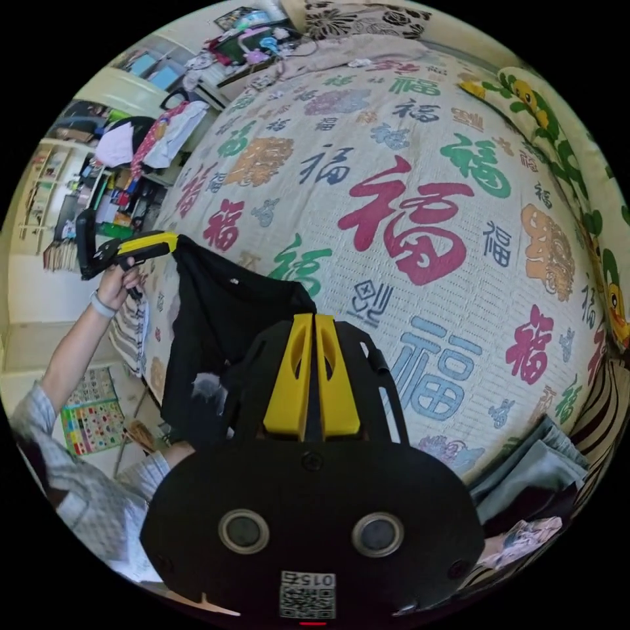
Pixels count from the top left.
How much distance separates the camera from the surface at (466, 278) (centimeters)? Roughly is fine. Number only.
19

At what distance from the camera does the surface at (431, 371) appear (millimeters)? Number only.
211

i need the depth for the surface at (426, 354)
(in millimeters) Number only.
214

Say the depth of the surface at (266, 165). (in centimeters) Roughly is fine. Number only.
30

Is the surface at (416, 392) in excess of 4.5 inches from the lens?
yes

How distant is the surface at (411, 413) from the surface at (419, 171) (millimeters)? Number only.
363

